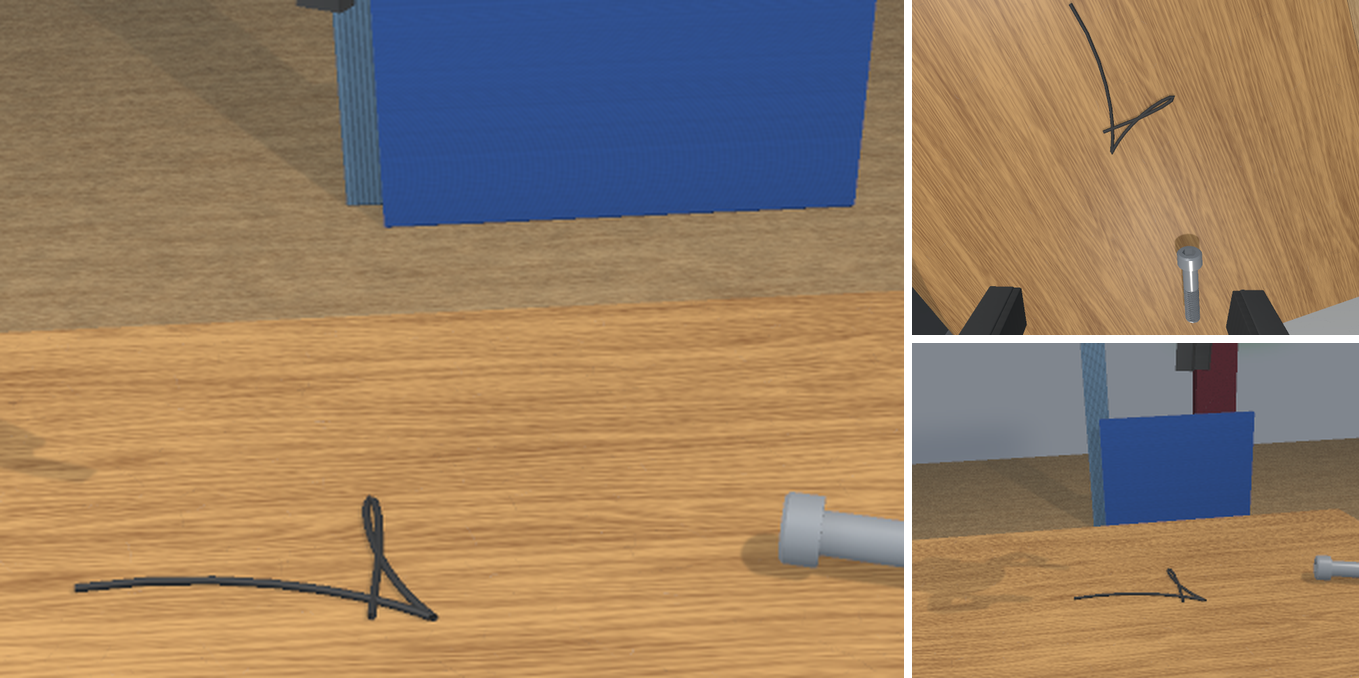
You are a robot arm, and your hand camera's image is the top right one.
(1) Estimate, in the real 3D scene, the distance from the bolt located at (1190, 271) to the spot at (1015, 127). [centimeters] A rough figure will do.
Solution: roughly 27 centimeters
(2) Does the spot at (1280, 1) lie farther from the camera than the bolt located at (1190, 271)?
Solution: no
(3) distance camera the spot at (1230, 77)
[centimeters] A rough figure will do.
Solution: roughly 33 centimeters
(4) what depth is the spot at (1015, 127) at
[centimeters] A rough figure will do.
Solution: roughly 34 centimeters
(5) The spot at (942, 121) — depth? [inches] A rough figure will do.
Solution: roughly 13 inches
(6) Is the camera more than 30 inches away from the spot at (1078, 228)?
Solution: no
